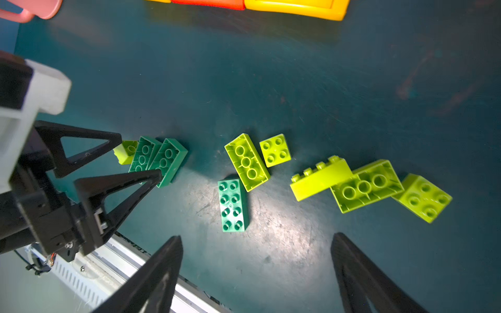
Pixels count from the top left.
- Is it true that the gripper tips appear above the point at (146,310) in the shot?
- yes
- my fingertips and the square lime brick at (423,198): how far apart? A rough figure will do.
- 8 in
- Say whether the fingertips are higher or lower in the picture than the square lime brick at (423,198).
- lower
